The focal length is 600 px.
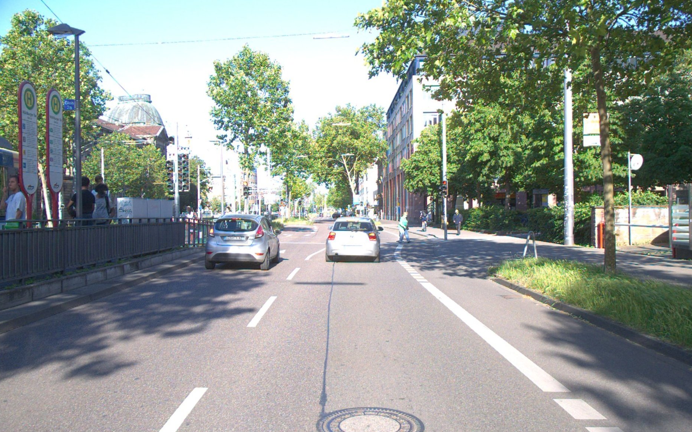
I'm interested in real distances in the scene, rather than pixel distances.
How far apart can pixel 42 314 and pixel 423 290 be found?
274 inches

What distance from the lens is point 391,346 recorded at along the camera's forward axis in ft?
23.0

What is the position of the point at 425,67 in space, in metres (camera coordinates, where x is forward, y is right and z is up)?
(11.90, 1.58, 2.82)

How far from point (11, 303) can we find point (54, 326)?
3.32 ft

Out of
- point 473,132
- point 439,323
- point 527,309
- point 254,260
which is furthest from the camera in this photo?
point 473,132

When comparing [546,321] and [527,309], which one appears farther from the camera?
[527,309]

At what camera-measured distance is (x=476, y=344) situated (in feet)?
23.6

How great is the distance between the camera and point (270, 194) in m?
58.8

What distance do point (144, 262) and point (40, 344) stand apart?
25.2 feet

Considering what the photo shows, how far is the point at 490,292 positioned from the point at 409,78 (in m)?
4.41

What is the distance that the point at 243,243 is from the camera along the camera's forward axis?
1544 cm

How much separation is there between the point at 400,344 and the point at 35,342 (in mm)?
4264

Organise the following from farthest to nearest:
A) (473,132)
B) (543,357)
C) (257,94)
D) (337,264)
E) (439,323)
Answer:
(473,132) > (257,94) > (337,264) > (439,323) > (543,357)

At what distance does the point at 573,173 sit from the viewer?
27.3m

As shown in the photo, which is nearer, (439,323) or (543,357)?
(543,357)

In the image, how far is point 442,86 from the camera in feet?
42.3

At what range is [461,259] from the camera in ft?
66.6

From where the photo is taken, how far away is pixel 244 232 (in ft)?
51.0

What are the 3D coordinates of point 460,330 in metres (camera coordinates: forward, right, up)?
(8.03, 1.53, -1.46)

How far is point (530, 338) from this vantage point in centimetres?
756

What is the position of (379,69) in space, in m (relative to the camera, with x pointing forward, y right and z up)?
(11.97, 0.67, 2.79)

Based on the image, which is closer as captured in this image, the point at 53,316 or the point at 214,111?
the point at 53,316

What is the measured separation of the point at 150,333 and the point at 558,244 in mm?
20969
